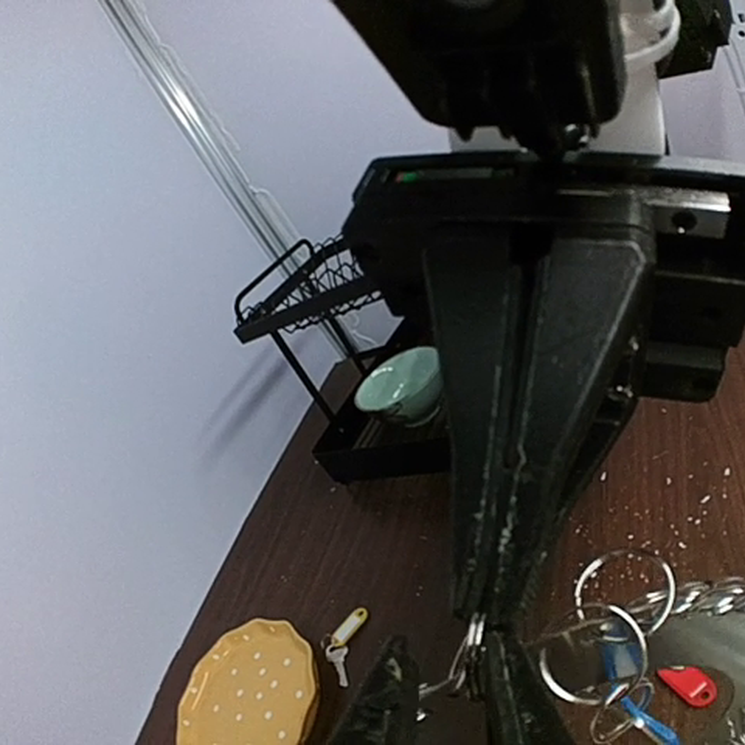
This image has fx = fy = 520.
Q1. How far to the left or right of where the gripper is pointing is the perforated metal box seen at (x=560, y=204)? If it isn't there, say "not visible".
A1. not visible

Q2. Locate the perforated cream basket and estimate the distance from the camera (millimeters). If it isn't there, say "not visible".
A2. not visible

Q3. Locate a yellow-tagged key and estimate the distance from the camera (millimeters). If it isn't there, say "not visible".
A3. (x=342, y=634), 464 millimetres

